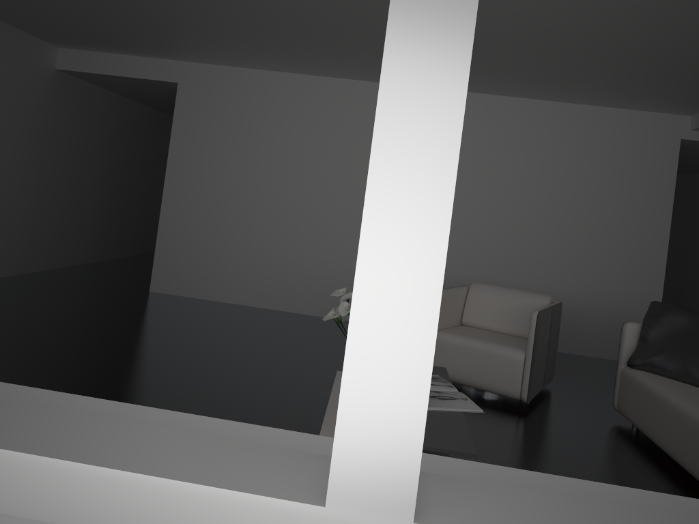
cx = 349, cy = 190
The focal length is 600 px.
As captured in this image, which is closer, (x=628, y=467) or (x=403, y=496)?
(x=403, y=496)

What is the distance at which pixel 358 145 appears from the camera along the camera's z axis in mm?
6271

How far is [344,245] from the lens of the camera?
20.5 ft

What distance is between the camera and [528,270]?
607 cm

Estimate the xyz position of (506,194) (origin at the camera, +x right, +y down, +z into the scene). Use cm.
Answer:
(159, 5, 611)

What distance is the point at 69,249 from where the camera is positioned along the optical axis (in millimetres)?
7358

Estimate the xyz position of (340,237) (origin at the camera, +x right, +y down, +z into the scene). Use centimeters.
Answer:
(-9, 50, 626)

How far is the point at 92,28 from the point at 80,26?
4.2 inches

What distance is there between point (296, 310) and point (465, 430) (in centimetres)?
388

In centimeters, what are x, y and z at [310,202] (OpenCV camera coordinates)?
(-41, 14, 630)

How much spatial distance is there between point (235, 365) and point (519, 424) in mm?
1900

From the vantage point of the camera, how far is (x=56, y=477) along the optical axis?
1.87ft

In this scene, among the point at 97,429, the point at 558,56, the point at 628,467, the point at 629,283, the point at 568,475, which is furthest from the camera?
the point at 629,283

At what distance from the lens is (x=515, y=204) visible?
6.10 m

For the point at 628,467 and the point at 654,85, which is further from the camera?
the point at 654,85

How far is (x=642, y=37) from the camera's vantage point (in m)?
3.85

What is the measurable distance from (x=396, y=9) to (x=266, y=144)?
5.89m

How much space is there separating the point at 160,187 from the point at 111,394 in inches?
269

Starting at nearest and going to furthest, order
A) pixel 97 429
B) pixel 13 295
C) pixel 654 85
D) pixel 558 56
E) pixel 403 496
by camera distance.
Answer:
pixel 403 496 → pixel 97 429 → pixel 558 56 → pixel 654 85 → pixel 13 295

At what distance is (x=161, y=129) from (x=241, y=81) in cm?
364

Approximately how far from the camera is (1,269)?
20.1ft

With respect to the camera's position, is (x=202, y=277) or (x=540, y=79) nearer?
(x=540, y=79)

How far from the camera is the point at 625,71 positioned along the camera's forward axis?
4.69 meters
